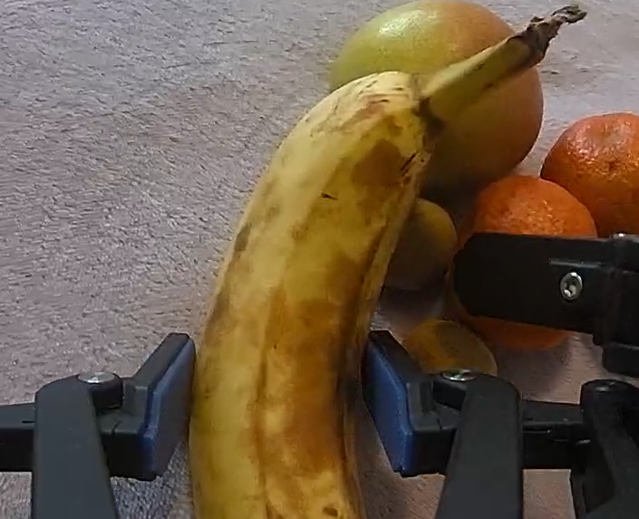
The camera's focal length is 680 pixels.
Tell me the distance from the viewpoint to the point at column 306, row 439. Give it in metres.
0.125 metres
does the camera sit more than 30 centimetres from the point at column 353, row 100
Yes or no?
no
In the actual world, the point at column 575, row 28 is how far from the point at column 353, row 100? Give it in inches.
6.7 inches
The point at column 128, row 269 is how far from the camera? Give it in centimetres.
17.4 centimetres
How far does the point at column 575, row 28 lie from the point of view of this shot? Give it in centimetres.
26.0 centimetres
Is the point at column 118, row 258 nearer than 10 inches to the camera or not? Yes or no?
yes
